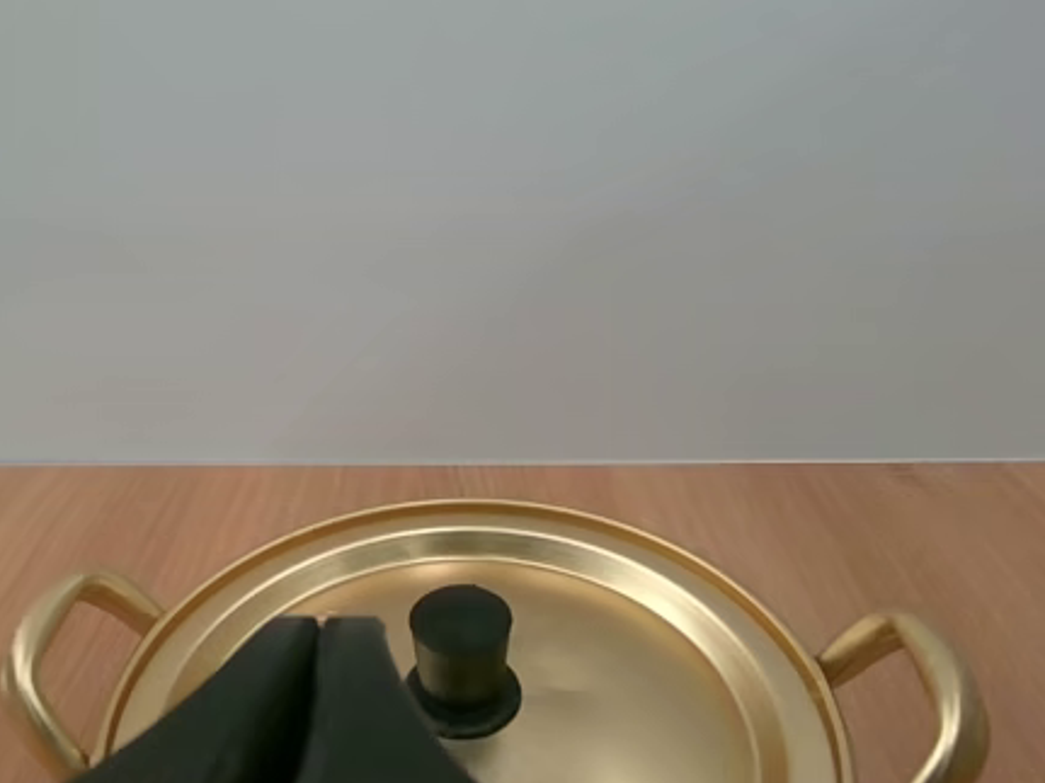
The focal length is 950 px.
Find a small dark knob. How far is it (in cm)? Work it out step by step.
Pixel: (461, 624)
Edge pixels: (453, 585), (469, 735)
Size in pixels = sqrt((469 - 453)**2 + (735 - 585)**2) = 151 px
Actual size ~ 3.2 cm
Distance = focal length * actual size / size in pixels = 950 * 3.2 / 151 = 20.1 cm
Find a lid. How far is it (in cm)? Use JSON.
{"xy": [665, 735], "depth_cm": 21.4}
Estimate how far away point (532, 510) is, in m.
0.285
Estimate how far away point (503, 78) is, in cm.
36.0
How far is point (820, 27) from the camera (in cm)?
34.8
